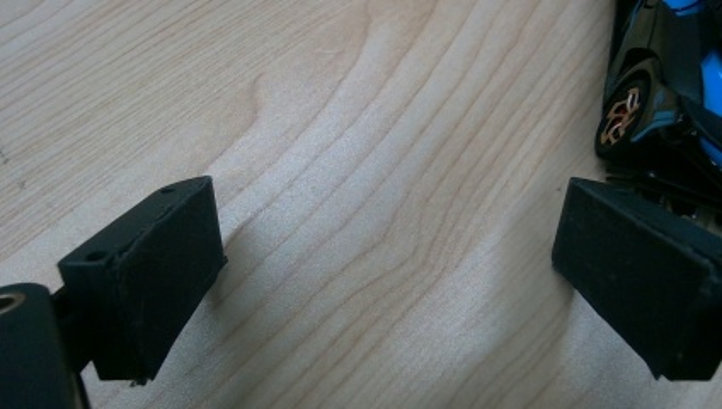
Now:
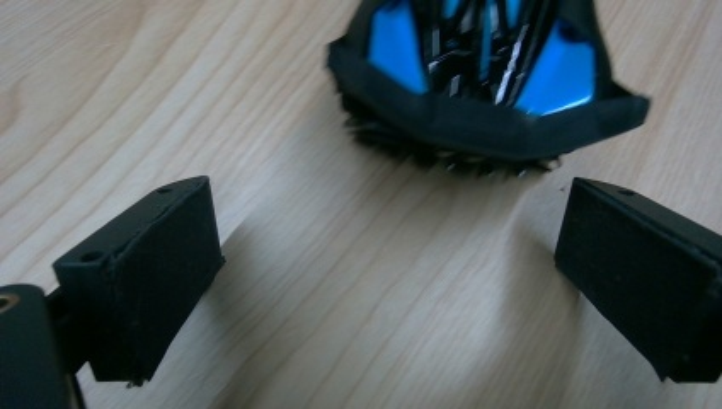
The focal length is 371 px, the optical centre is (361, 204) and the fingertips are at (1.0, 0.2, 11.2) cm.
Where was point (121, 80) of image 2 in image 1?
[356, 90]
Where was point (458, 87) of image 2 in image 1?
out of view
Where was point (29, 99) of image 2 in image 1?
[268, 98]
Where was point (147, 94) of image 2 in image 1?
[384, 107]
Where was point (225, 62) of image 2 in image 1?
[458, 84]
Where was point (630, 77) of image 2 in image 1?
out of view
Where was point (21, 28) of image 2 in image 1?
[253, 25]
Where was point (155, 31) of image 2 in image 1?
[385, 42]
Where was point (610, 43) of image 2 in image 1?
out of view
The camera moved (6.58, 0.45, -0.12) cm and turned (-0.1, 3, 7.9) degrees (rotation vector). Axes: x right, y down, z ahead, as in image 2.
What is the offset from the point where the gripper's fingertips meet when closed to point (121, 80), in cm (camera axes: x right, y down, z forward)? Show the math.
Same point in image 1: (356, 90)
Lens distortion: small
Corrected for the turn = (356, 90) rotated by (0.1, -3, -7.9) degrees = (321, 92)
Shift in x = 321 − 121 = 200 px
Pixels from centre = 321 − 361 = -40 px
Depth = (focal length × move right − pixels from centre × move ahead) / shift = (371 × 6.58 − (-40) × (-0.12)) / 200 = (2441.18 − 4.8) / 200 = 2436.38 / 200 = 12.2 cm
Right of the camera = (x − centre x) × depth / focal length = (121 − 361) × 12.2 / 371 = -7.9 cm
Down from the camera = (y − centre y) × depth / focal length = (80 − 204) × 12.2 / 371 = -4.1 cm
Offset = (right, down, depth) − fingertips = (-7.9, -4.1, 12.2) − (1.0, 0.2, 11.2) = (-8.9, -4.3, 1.0) cm
Between the fingers? no
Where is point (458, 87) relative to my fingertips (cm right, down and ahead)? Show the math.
Same point in image 1: out of view, so can't triangulate
Depth by eye ≈ 8.4 cm
Right of the camera = (x − centre x) × depth / focal length = (458 − 361) × 8.4 / 371 = 2.2 cm
Down from the camera = (y − centre y) × depth / focal length = (87 − 204) × 8.4 / 371 = -2.6 cm
Offset = (right, down, depth) − fingertips = (2.2, -2.6, 8.4) − (1.0, 0.2, 11.2) = (1.2, -2.8, -2.8) cm
Between the fingers? no
